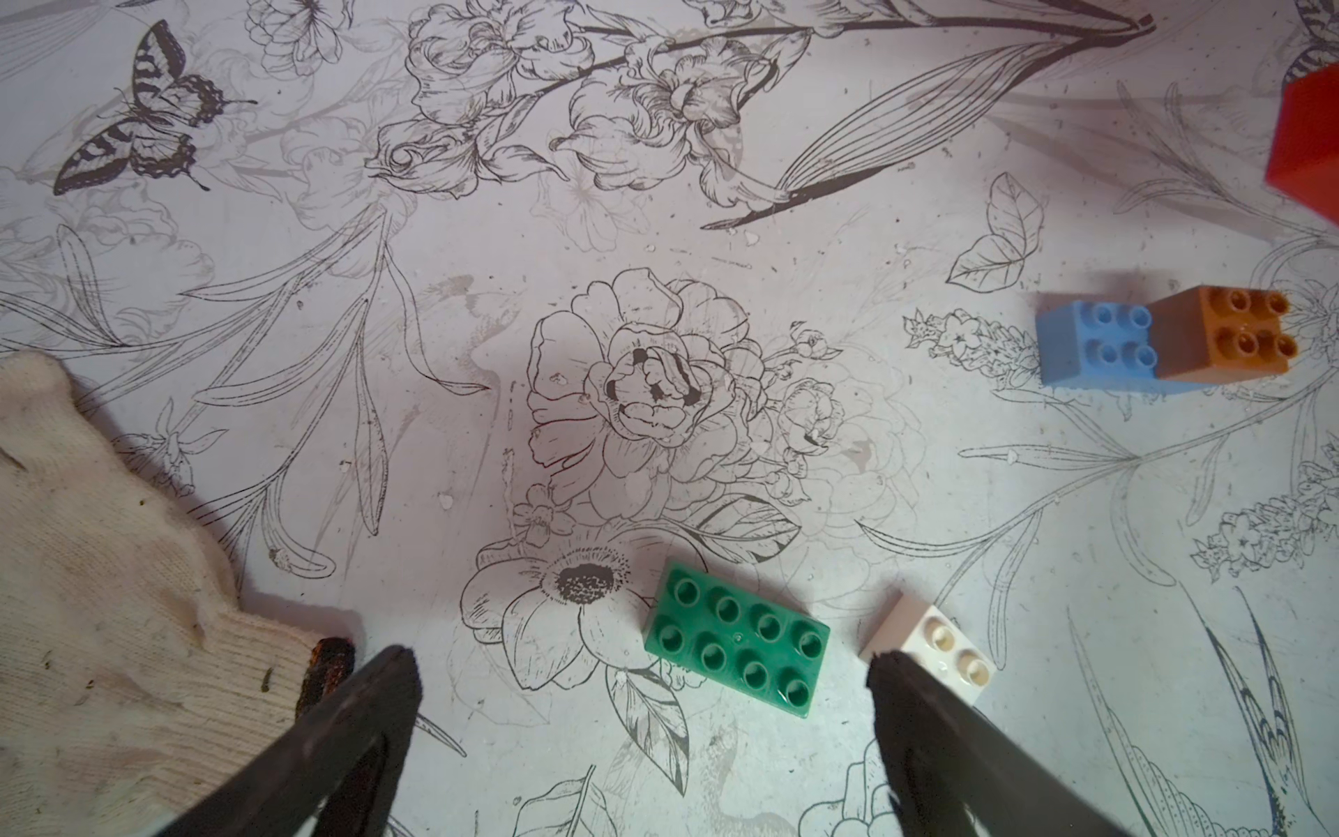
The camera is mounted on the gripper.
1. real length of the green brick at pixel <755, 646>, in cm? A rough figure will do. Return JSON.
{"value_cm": 6}
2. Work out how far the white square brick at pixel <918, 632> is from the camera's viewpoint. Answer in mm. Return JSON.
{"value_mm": 177}
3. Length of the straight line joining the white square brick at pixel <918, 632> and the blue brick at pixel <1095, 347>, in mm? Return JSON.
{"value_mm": 138}
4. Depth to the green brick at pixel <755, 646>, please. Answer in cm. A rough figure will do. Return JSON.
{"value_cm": 17}
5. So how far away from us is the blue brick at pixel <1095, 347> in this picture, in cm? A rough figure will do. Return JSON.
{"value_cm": 20}
